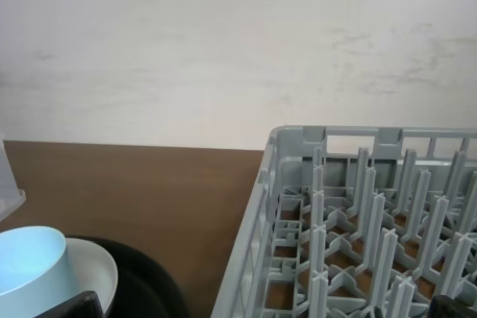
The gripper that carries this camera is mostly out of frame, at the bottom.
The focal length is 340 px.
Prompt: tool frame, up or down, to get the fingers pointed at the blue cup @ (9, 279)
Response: You'd move down.

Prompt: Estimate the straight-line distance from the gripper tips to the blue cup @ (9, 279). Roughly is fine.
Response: The gap is 27 cm.

